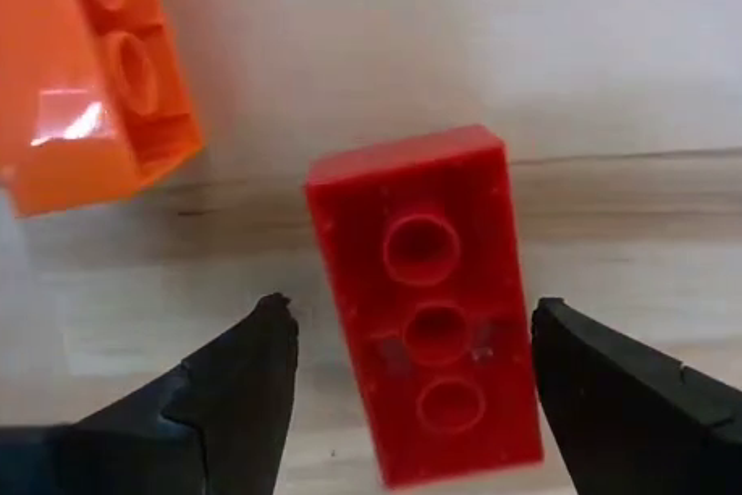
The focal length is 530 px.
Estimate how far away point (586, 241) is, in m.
0.113
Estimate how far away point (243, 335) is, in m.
0.085
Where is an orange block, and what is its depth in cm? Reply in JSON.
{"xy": [49, 38], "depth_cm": 6.8}
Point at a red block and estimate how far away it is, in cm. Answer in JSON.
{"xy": [408, 198], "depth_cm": 8.6}
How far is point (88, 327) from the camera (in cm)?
12.0
